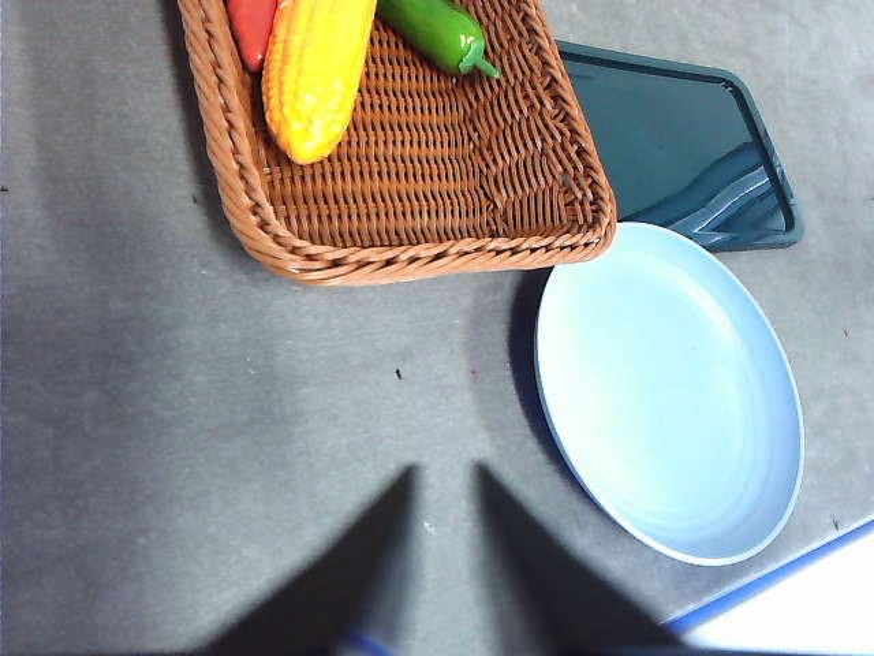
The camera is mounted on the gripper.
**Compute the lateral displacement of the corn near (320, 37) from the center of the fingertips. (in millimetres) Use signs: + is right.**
-59

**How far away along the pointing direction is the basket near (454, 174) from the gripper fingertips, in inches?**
10

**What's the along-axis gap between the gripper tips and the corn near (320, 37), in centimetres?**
21

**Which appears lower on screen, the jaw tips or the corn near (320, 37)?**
The jaw tips

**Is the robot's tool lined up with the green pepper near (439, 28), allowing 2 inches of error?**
No

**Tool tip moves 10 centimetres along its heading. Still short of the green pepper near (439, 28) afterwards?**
Yes

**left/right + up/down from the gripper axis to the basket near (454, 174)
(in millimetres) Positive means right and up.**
(3, 29)

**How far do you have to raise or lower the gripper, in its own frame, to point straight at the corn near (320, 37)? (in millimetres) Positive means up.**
96

